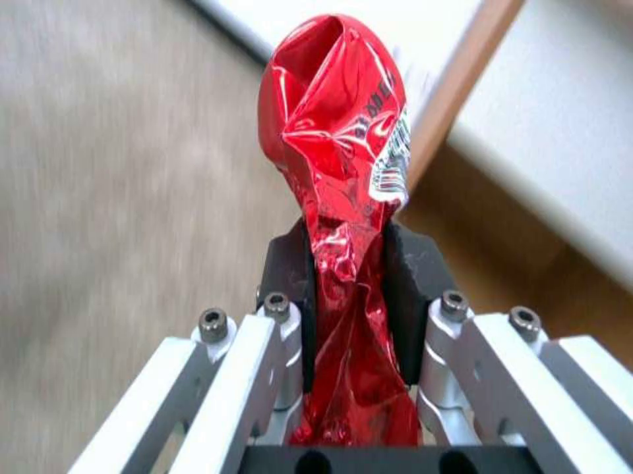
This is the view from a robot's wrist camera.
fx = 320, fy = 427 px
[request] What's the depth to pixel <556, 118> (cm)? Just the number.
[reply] 32.2
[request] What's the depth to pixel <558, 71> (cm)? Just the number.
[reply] 30.6
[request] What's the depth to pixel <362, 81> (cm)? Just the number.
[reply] 10.7
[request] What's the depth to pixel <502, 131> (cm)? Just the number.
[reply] 34.8
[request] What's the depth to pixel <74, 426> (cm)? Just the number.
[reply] 34.1
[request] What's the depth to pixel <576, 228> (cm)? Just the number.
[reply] 35.6
